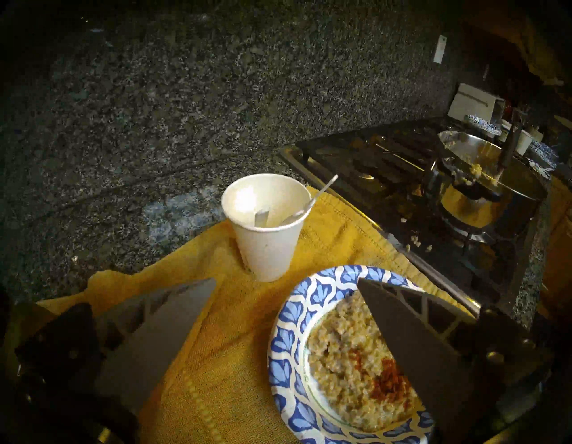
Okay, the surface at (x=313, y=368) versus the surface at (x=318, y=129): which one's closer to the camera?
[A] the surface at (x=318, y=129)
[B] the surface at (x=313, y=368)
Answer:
B
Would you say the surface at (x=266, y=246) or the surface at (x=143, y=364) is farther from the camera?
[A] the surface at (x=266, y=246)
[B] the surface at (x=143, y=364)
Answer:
A
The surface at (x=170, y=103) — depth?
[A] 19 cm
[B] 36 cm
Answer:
B
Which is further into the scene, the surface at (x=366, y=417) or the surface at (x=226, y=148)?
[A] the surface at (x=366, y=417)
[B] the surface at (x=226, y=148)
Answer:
B
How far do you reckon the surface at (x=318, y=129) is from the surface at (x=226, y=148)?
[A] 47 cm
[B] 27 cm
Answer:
B
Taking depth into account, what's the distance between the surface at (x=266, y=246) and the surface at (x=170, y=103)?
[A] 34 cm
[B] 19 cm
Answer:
A
